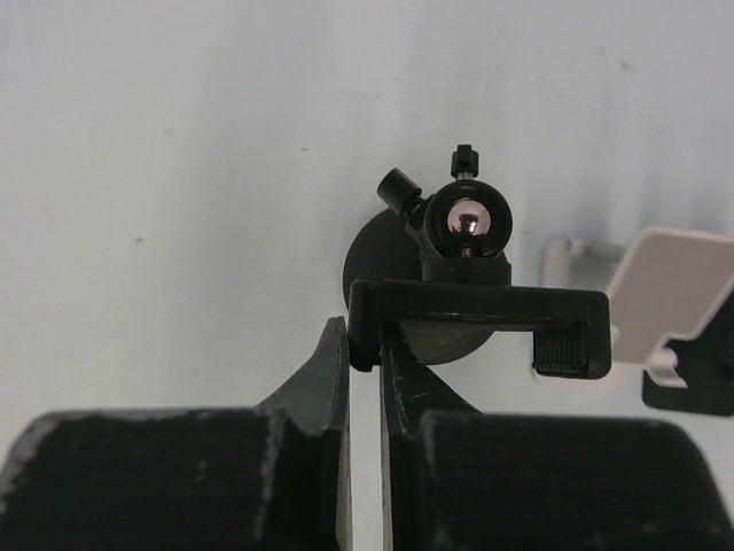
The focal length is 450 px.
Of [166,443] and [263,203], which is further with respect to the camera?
[263,203]

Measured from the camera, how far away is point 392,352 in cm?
11.1

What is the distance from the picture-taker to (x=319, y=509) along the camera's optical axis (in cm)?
6.5

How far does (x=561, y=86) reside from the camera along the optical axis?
0.368 metres

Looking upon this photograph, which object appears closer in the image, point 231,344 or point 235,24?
point 231,344

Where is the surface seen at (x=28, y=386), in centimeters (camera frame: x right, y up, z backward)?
(-24.7, -7.7, -31.8)

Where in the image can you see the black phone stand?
(476, 301)

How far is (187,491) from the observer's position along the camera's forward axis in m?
0.031

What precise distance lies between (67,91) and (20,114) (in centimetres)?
3.8

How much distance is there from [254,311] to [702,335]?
343mm

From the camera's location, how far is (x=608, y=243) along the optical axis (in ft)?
1.163

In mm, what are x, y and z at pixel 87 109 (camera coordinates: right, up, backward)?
(-219, 130, -342)

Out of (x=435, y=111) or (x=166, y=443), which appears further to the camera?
(x=435, y=111)

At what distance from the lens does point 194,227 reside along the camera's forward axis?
0.337 metres

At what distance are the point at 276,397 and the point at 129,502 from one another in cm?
5.7

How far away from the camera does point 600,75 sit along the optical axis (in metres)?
0.371

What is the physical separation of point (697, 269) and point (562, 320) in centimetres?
16.9

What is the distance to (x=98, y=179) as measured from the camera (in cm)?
33.6
